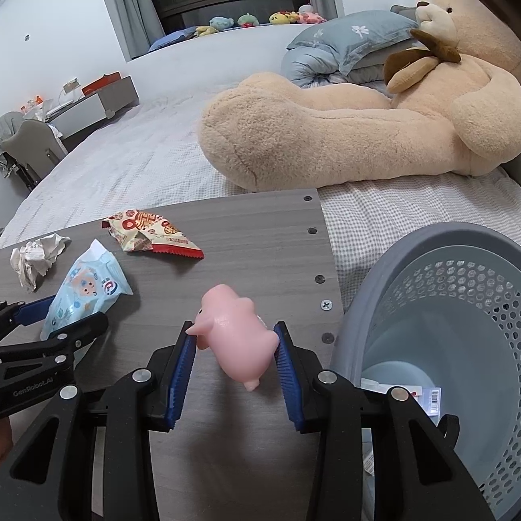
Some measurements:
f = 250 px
**Is the pale blue packet a place that the pink toy pig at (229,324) reaches by moving closer to the camera or farther from the camera?
(A) closer
(B) farther**
(B) farther

**Quick check: is the pink toy pig too wide for fingers that open to 1 cm?
(A) Yes
(B) No**
(A) Yes

**The pink toy pig is the destination. Which way should the pale blue packet be pushed: left or right?
(A) left
(B) right**
(B) right

